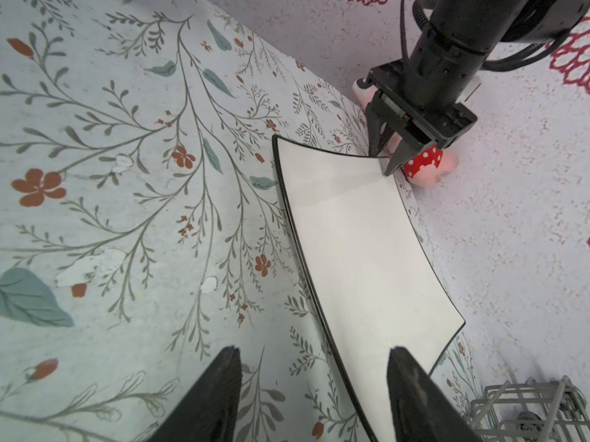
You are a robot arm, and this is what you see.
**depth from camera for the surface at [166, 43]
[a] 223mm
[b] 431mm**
a

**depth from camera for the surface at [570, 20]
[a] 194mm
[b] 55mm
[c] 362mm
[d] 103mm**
a

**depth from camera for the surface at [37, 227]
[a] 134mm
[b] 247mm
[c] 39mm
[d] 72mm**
a

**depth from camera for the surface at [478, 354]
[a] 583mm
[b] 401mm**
b

